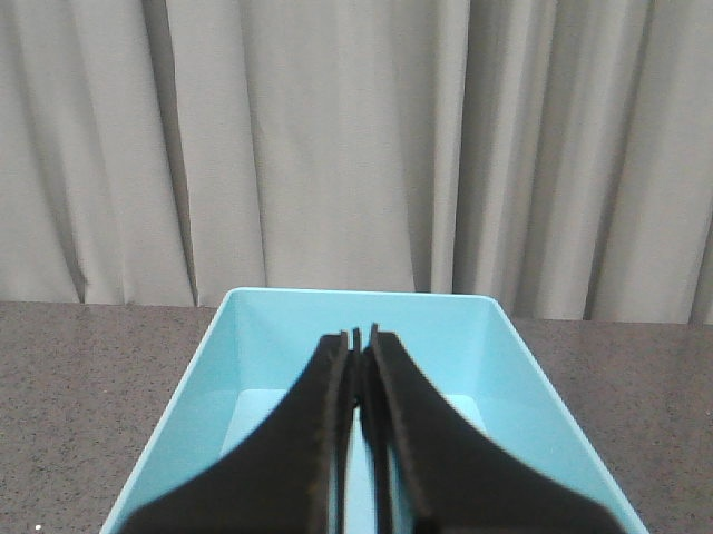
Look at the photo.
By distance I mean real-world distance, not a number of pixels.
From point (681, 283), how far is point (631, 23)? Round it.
32 cm
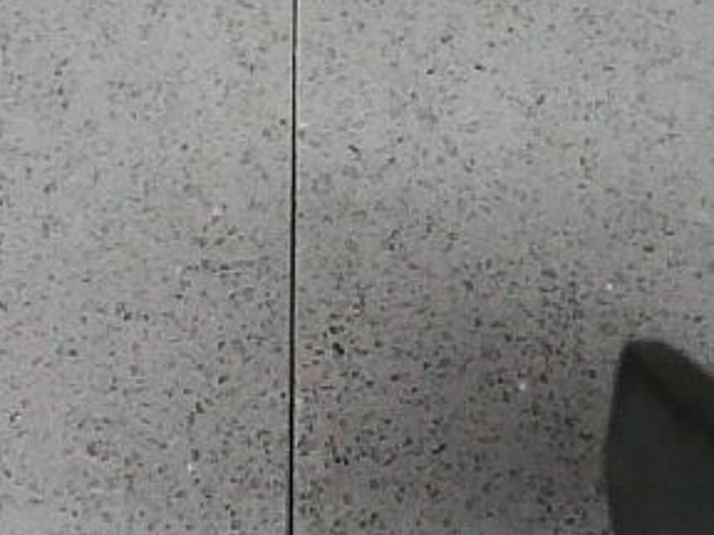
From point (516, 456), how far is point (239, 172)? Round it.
12 cm
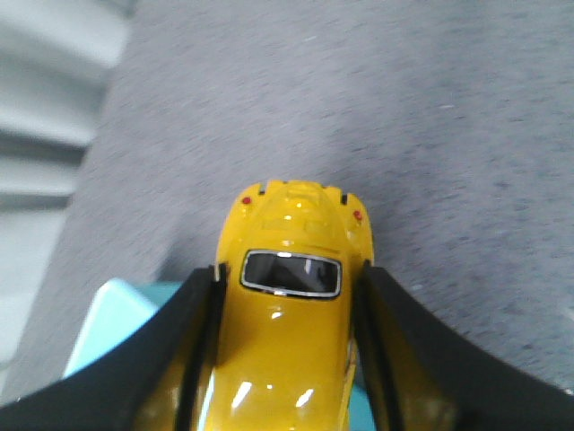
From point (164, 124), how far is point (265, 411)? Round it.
35 cm
